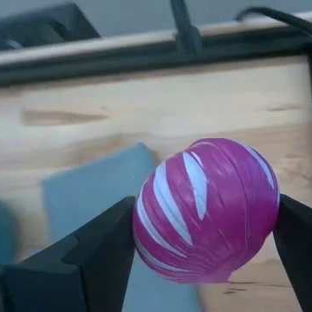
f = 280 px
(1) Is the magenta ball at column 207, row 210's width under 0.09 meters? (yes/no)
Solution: yes
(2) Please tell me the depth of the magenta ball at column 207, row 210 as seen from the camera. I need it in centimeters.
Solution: Close to 8.0 centimeters.
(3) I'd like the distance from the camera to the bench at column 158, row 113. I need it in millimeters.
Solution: About 273 millimeters from the camera.
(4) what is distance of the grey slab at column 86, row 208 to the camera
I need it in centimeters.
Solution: Approximately 23.9 centimeters.
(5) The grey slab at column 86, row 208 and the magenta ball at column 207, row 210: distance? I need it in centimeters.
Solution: It's about 18.3 centimeters.
